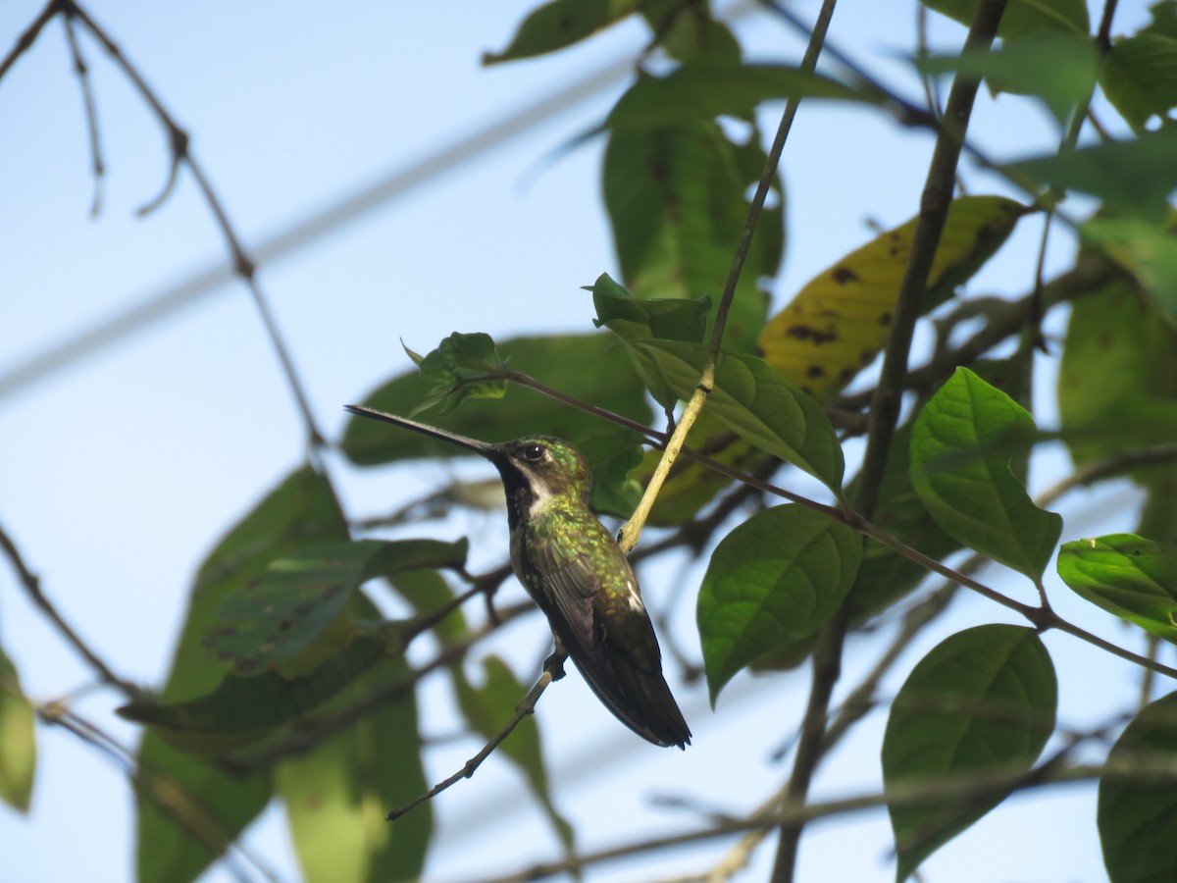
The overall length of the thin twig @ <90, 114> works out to 5 cm.
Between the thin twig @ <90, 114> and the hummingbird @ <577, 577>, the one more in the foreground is the hummingbird.
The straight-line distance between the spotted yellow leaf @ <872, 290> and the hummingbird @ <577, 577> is 10 cm.
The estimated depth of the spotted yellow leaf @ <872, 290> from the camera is 43 cm.
